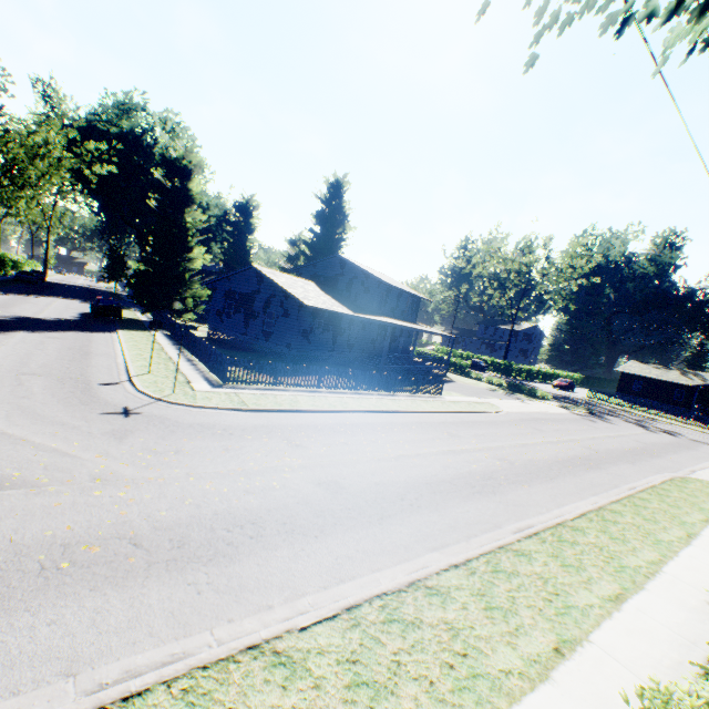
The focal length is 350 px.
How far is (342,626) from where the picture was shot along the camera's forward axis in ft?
15.5

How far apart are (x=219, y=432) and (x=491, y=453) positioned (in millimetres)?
10176

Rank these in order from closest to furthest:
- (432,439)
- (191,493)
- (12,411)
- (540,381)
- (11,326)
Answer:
1. (191,493)
2. (12,411)
3. (432,439)
4. (11,326)
5. (540,381)

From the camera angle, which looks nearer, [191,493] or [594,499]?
[191,493]

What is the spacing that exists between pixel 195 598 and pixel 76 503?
10.2ft

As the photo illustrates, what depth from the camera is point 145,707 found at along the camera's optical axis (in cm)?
339

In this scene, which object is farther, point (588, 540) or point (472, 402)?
point (472, 402)

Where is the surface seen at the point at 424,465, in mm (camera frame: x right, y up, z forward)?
(2243, -3550, 11305)

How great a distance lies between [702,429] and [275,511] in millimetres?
49243

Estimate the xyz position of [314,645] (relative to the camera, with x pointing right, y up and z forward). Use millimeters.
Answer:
(-499, -3586, 4371)

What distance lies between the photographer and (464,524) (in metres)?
8.21

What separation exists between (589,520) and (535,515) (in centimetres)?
155

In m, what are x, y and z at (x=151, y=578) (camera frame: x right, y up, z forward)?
(-2.86, -3.15, 4.98)

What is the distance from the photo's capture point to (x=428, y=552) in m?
6.90

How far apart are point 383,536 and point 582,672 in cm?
346

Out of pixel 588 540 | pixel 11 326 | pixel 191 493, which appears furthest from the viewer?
pixel 11 326

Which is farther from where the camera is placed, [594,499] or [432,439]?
[432,439]

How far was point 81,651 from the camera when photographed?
3869mm

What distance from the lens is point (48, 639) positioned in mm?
3920

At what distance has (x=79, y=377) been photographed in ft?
42.9

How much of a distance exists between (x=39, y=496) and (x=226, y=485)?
314 centimetres

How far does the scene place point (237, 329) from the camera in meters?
29.0

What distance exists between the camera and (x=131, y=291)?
207 ft
